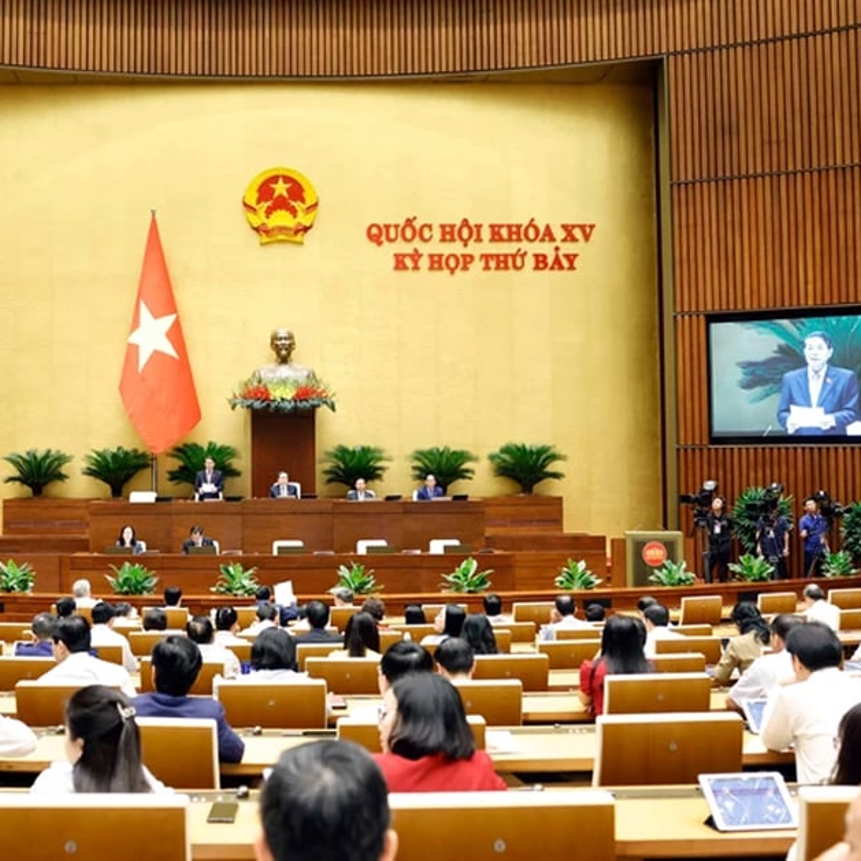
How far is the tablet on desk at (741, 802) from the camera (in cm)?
276.6
